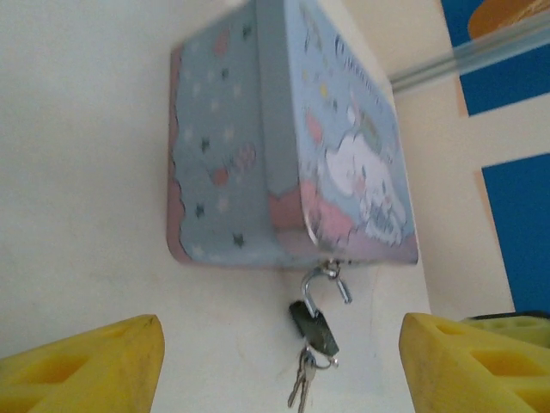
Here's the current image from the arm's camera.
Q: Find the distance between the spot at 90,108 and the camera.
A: 13.8 centimeters.
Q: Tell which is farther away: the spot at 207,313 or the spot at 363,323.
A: The spot at 363,323.
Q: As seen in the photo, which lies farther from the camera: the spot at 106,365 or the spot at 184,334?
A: The spot at 184,334.
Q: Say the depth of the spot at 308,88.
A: 14.0 centimeters.
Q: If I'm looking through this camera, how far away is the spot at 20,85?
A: 11.8 centimeters.
